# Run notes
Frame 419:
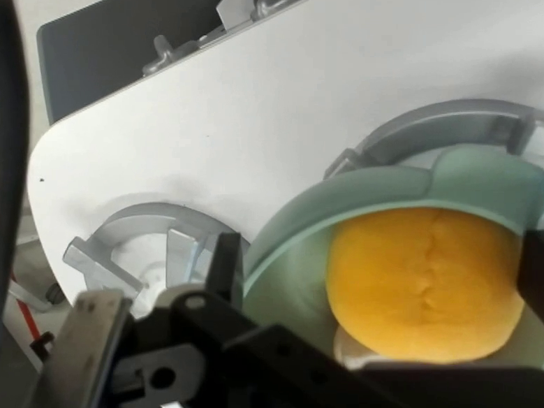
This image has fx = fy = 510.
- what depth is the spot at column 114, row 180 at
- 29 centimetres
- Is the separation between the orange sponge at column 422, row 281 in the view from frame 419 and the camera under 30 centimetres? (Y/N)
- Y
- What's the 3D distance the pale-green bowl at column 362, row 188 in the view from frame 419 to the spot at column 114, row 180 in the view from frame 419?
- 17 centimetres
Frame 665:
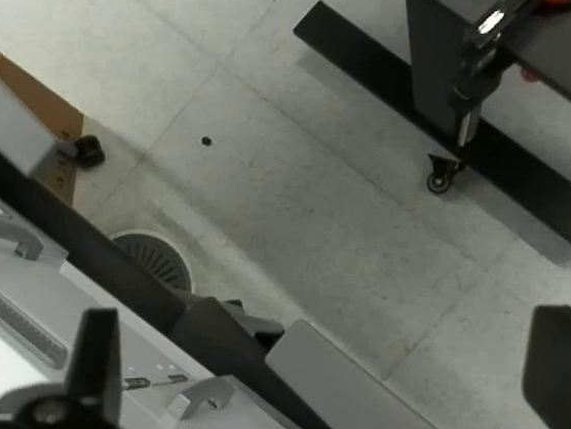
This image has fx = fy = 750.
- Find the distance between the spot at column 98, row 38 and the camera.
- 151 centimetres
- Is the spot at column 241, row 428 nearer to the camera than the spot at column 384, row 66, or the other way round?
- The spot at column 241, row 428
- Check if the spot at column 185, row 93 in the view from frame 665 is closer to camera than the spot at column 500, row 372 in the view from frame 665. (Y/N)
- N
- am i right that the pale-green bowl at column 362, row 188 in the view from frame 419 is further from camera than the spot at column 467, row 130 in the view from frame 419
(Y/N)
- N
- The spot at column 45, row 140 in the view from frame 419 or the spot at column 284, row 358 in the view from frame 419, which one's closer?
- The spot at column 284, row 358 in the view from frame 419
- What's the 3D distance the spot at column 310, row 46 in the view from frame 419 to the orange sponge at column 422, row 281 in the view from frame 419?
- 10 centimetres
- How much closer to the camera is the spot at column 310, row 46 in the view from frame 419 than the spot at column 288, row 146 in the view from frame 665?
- 119 centimetres
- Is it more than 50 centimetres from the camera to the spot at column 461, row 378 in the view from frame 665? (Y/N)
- Y
